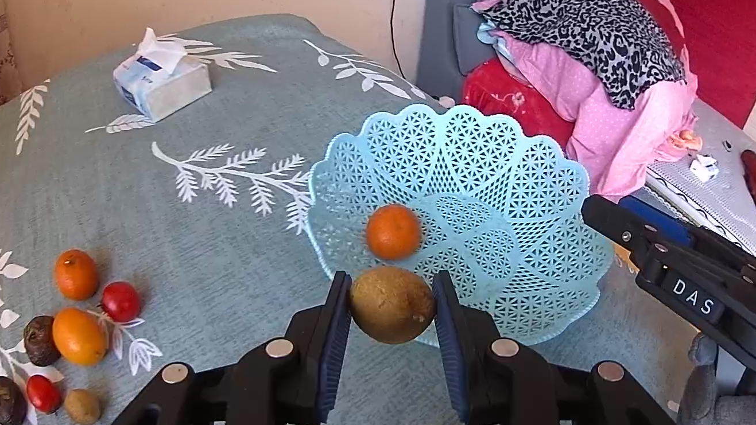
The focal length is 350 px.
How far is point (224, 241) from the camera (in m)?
0.25
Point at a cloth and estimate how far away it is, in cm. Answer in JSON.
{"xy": [572, 7], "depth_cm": 117.2}
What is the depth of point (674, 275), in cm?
10.7
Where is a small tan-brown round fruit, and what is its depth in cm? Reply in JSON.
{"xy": [390, 300], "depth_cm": 10.5}
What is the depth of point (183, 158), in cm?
30.6
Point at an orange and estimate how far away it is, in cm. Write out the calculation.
Position in the image: (394, 227)
Edges: (365, 232), (421, 232)
Size in pixels = 421 - 365 = 56 px
Physical size ≈ 3.9 cm
Distance from the camera = focal length × physical size / size in pixels = 350 × 3.9 / 56 = 24.4 cm
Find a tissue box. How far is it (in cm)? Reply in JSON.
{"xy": [158, 93], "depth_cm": 32.6}
